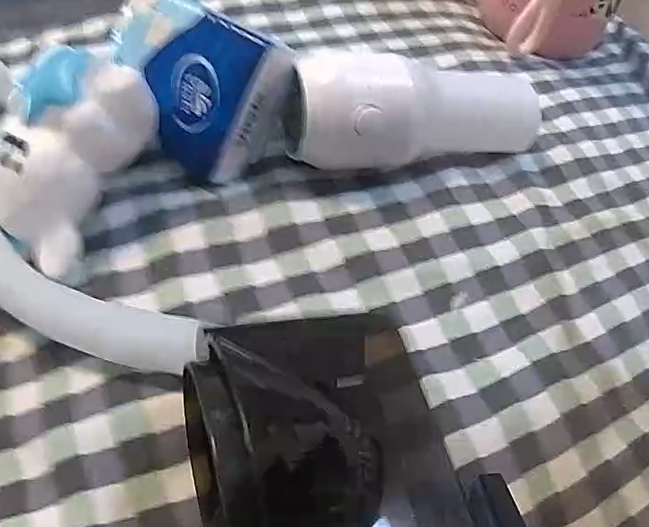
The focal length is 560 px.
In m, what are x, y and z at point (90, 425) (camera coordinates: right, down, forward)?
(-0.063, 0.041, 0.135)

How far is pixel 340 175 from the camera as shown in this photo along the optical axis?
0.20m

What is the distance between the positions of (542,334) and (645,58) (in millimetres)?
233

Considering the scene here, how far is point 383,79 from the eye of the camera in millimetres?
179

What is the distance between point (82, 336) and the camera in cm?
13.7

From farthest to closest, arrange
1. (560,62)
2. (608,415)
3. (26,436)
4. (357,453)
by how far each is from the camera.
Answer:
1. (560,62)
2. (608,415)
3. (26,436)
4. (357,453)

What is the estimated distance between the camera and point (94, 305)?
14.3 centimetres

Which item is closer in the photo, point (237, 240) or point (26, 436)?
point (26, 436)

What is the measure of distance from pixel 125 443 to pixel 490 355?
108 mm

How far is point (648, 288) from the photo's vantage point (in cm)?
18.8

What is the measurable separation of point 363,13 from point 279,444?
0.829ft

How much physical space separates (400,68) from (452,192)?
0.167ft

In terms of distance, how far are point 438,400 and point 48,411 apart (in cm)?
11.0

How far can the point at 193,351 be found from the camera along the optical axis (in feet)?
0.46

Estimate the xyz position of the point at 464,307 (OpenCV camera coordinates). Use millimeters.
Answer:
(44, 13, 171)

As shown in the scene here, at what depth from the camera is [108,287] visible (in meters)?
0.16

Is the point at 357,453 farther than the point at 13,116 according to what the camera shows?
No

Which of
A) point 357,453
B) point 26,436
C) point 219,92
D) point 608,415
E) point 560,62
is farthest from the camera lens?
point 560,62

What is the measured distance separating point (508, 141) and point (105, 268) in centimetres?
15.5

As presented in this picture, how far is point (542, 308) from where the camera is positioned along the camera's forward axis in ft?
0.57

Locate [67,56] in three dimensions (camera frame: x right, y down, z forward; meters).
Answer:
(-0.079, -0.066, 0.150)

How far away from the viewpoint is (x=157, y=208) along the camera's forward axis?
0.599 ft

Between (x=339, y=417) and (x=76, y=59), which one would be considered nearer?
(x=339, y=417)
